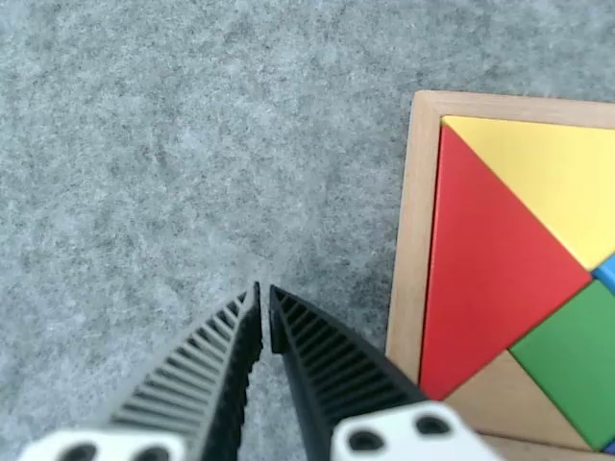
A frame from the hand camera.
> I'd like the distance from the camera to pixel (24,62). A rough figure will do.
about 18 cm
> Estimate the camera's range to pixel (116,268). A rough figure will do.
about 16 cm
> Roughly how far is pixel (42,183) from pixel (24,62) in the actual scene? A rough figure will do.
about 5 cm
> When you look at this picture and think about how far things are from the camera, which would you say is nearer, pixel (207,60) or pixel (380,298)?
pixel (380,298)
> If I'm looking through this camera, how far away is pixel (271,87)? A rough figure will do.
about 16 cm
